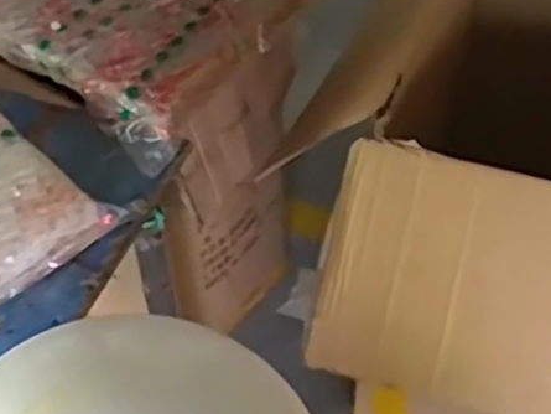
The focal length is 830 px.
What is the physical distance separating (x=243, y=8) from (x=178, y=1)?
7.8 cm

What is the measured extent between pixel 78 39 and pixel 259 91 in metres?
0.33

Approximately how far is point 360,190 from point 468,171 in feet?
0.38

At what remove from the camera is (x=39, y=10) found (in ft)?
3.26

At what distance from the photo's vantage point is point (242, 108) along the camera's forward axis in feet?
3.76

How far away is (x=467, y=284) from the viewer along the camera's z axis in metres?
0.90

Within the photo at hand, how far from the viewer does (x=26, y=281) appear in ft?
2.59

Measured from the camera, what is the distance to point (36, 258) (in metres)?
0.79

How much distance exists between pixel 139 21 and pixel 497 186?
1.466 feet

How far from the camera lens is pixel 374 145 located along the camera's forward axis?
901mm

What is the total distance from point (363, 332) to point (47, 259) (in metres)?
0.34

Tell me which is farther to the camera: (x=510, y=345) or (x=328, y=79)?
(x=328, y=79)

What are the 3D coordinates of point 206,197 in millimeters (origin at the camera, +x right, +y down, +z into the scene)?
(-97, -14, 1160)

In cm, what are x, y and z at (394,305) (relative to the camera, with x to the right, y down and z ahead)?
(12.6, 10.4, 90.1)

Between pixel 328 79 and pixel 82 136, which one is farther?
pixel 328 79

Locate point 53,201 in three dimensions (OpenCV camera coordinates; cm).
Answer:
(-21.5, -0.6, 80.1)

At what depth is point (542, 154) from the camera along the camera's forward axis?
1.47m

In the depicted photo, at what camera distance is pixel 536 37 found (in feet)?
4.60

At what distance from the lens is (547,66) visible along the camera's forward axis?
140.9 centimetres

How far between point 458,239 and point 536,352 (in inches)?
5.56

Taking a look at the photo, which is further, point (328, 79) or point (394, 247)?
point (328, 79)
